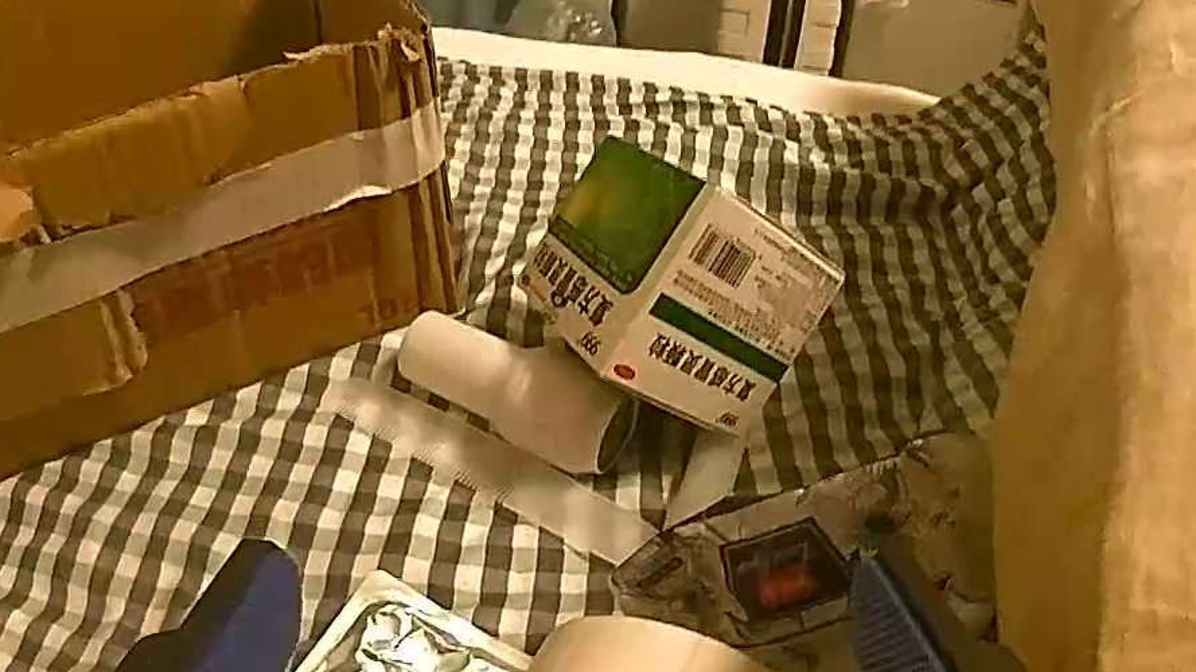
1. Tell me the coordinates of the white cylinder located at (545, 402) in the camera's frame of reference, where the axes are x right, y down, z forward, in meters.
[-0.012, 0.029, 0.314]
